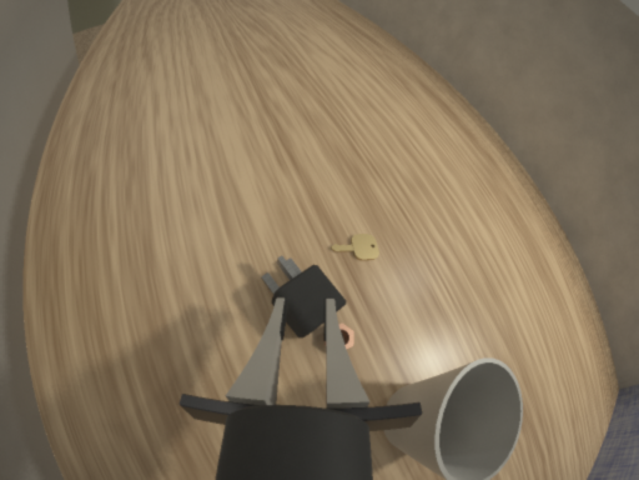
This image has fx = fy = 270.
**Say the depth of the cup at column 467, row 420.
Options: 423mm | 256mm | 154mm**
154mm

**Does the plug at column 303, row 295 lie beyond 400mm of the camera?
Options: Yes | No**
No

**If you measured from the camera, would the surface at column 396, row 363 or the surface at column 117, row 43 be closer?
Options: the surface at column 396, row 363 | the surface at column 117, row 43**
the surface at column 396, row 363

**Estimate how far from the lens the surface at column 298, row 61 is.
Options: 587mm | 389mm**
389mm

**Which object lies further away from the lens, the key at column 360, row 246 or the surface at column 190, row 369?
Options: the surface at column 190, row 369 | the key at column 360, row 246**
the key at column 360, row 246

**Find the difference in distance from the camera, the surface at column 201, row 41 versus the surface at column 151, row 71.
Options: 71mm | 39mm**
71mm

**Does the surface at column 215, row 178 lie beyond 100mm of the camera?
Options: Yes | No**
Yes

